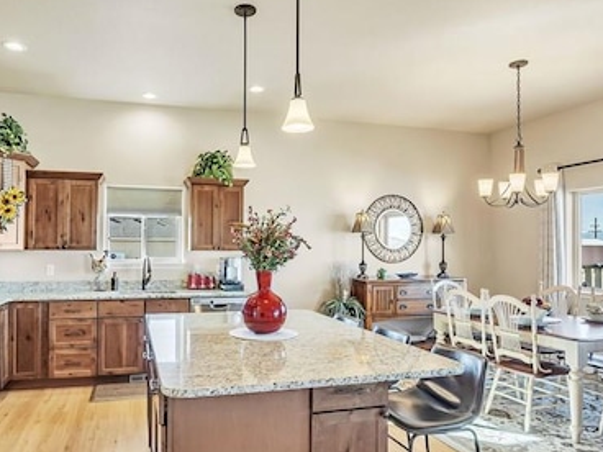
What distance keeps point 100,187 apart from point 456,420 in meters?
4.29

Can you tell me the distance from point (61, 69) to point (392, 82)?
10.4ft

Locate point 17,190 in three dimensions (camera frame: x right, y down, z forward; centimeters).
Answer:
(-277, -34, 429)

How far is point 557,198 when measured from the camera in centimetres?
596

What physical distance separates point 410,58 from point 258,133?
215 centimetres

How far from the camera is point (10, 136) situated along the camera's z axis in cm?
421

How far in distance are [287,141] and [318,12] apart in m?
2.62

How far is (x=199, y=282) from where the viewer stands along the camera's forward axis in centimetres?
518

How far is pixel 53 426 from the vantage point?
3384mm

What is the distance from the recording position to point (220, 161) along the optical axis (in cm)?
522

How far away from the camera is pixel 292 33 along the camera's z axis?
3.73 meters

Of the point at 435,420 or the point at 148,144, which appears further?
the point at 148,144

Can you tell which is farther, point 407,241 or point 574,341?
point 407,241

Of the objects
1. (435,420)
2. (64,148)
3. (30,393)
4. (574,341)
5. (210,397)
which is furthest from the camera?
(64,148)

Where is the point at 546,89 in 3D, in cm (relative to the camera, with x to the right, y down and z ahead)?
(246, -138, 523)

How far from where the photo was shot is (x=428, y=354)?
2.34 meters

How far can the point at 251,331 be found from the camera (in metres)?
2.67

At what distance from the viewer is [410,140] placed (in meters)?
6.68

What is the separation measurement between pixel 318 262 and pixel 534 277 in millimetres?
2750

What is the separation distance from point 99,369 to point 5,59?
298 centimetres

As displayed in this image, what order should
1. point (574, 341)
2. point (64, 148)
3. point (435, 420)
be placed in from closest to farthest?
point (435, 420), point (574, 341), point (64, 148)

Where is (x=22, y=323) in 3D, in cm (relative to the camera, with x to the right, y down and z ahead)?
(-270, 94, 418)

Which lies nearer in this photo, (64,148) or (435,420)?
(435,420)
